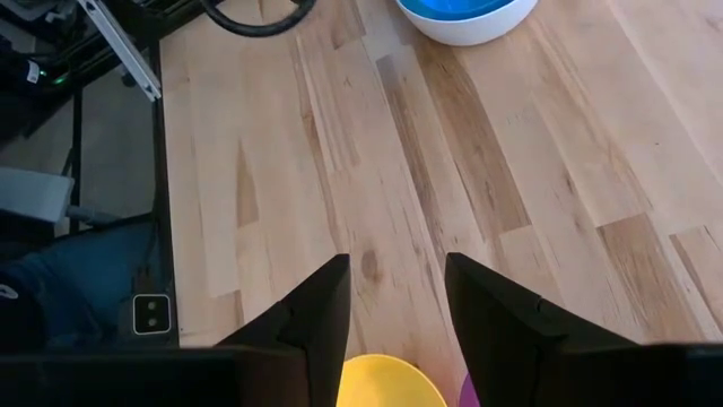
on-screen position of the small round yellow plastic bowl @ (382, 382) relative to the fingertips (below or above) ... below
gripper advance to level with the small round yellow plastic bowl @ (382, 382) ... 6.0 in
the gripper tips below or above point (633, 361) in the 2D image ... above
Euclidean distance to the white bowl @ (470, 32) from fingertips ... 12.1 in
